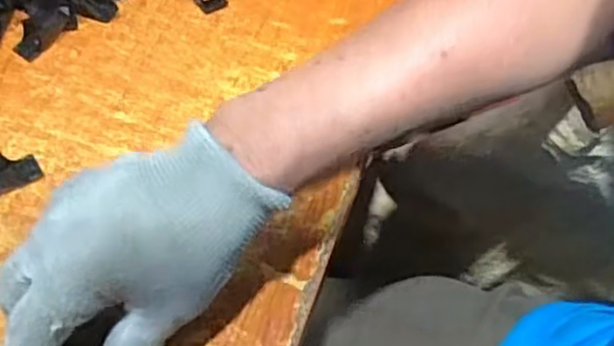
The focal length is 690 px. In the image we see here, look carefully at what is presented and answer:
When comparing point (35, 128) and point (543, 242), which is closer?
point (35, 128)

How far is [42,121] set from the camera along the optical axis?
0.418 m

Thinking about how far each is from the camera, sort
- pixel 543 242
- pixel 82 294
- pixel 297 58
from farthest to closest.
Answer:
pixel 543 242 → pixel 297 58 → pixel 82 294

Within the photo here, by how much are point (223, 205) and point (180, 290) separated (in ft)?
0.132

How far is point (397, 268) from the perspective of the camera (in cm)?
64.6

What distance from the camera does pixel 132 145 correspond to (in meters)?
0.413

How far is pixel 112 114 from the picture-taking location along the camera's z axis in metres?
0.428

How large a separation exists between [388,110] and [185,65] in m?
0.187

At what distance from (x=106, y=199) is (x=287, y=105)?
88 millimetres

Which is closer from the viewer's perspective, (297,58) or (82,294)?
(82,294)

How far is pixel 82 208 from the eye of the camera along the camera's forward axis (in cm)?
28.0

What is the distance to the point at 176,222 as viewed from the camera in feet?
0.922

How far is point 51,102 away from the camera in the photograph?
1.406 ft

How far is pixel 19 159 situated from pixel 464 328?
0.313 metres

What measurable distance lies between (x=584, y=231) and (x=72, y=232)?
0.377 m

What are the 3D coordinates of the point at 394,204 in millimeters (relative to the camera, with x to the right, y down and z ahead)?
(74, 28, 601)

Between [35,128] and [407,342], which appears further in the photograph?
[407,342]

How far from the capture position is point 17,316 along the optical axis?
0.923 ft

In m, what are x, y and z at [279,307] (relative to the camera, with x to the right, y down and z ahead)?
(-0.015, 0.070, 0.353)

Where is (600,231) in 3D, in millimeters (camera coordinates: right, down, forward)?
(207, 42, 501)

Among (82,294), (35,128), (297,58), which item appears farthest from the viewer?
(297,58)

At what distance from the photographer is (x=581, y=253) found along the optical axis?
1.724ft

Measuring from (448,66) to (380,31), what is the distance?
0.121 ft
